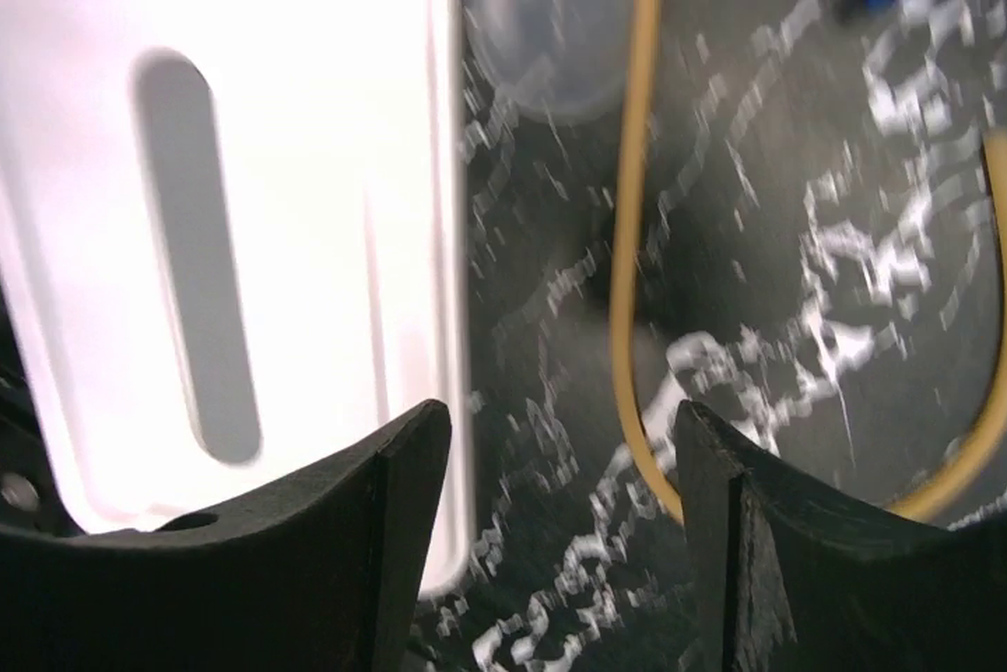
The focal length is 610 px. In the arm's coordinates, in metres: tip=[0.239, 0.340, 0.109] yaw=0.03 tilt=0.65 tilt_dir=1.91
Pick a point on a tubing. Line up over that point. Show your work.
Tubing: pixel (628, 280)
Going straight down, the gripper lands at: (618, 329)
Gap right in the image ≈ 0.004 m
Gap up in the image ≈ 0.019 m
Image right, in the arm's axes = (cos(yaw), sin(yaw)) = (cos(0.03), sin(0.03)) = (1.000, 0.030)
Image up, in the arm's axes = (-sin(yaw), cos(yaw)) = (-0.030, 1.000)
Move = gap right * image right + gap up * image up = 0.004 * (1.000, 0.030) + 0.019 * (-0.030, 1.000) = (0.003, 0.019) m
Target = tip + move = (0.239, 0.340) + (0.003, 0.019) = (0.242, 0.359) m
Length of the move = sqrt(0.003^2 + 0.019^2) = 0.019 m
Lined up before moving (within 0.02 m)? 0.019 < 0.02, so yes
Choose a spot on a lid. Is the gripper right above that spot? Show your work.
Lid: pixel (206, 252)
Going straight down, the gripper lands at: (618, 329)
Gap right in the image ≈ -0.166 m
Gap up in the image ≈ 0.029 m
Image right, in the arm's axes = (cos(yaw), sin(yaw)) = (cos(0.03), sin(0.03)) = (1.000, 0.030)
Image up, in the arm's axes = (-sin(yaw), cos(yaw)) = (-0.030, 1.000)
Move = gap right * image right + gap up * image up = -0.166 * (1.000, 0.030) + 0.029 * (-0.030, 1.000) = (-0.167, 0.024) m
Target = tip + move = (0.239, 0.340) + (-0.167, 0.024) = (0.072, 0.364) m
Length of the move = sqrt((-0.167)^2 + 0.024^2) = 0.169 m
Lined up (within 0.02 m)? 0.169 >= 0.02, so no
